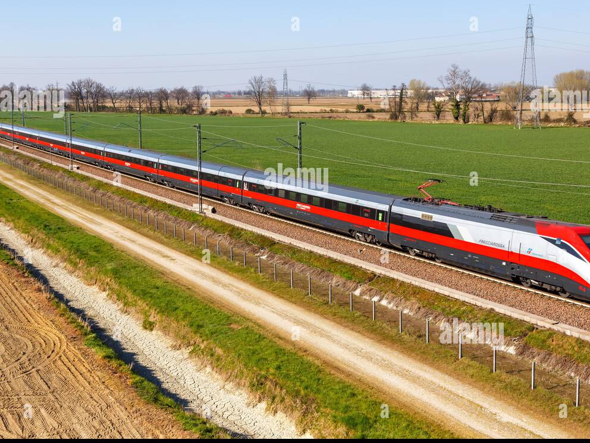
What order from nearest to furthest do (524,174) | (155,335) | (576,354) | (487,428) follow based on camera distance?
(487,428), (576,354), (155,335), (524,174)

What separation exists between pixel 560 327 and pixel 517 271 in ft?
15.2

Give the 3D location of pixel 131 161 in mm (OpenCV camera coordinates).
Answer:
(-18857, -6978, 69141)

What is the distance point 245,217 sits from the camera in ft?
158

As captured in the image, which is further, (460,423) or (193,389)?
(193,389)

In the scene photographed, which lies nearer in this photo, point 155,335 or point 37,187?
point 155,335

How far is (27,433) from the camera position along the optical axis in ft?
67.1

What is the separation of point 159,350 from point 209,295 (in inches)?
215

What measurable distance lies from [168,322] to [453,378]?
14.1 m

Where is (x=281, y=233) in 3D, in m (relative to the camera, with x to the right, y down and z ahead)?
(-0.99, 0.86, 42.66)

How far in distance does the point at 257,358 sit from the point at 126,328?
8.95 meters

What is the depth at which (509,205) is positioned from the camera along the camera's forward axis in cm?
5307

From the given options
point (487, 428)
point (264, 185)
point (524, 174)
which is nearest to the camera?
point (487, 428)

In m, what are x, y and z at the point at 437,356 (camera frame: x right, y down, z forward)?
(5.84, 5.52, 24.72)

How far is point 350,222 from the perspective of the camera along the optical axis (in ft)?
130

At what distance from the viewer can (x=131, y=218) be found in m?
52.6

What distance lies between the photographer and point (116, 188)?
63.4 m

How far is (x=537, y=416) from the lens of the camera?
799 inches

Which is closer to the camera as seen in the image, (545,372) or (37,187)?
(545,372)

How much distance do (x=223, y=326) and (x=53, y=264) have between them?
18.6 metres

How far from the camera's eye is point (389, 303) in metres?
30.5

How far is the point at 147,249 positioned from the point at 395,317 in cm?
2066

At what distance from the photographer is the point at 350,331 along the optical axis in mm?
27654
